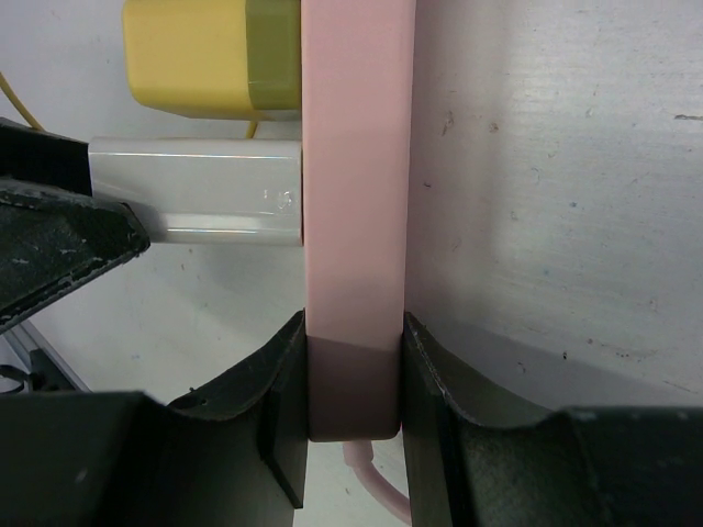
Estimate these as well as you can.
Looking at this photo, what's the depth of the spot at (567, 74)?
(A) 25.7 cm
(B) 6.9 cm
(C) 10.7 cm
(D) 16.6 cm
C
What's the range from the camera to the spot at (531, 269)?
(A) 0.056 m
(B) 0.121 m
B
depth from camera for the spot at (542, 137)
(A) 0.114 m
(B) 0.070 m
A
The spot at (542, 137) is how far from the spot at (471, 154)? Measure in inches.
0.8 in
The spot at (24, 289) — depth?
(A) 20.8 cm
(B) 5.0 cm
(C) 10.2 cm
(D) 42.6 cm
C
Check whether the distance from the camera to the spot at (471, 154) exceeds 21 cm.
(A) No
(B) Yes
A
